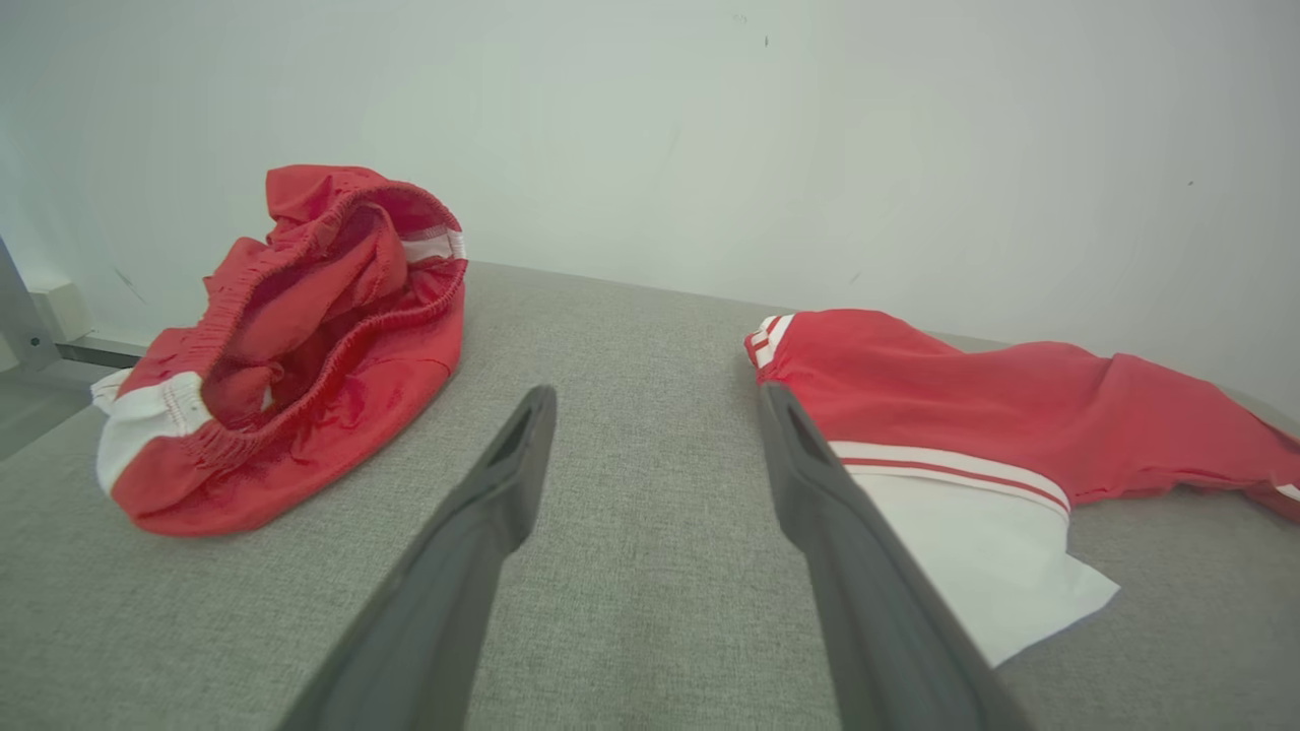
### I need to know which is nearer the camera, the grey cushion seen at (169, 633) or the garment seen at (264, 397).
The grey cushion.

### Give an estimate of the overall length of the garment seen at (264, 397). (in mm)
213 mm.

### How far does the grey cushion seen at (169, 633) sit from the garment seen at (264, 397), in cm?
10.7 cm.

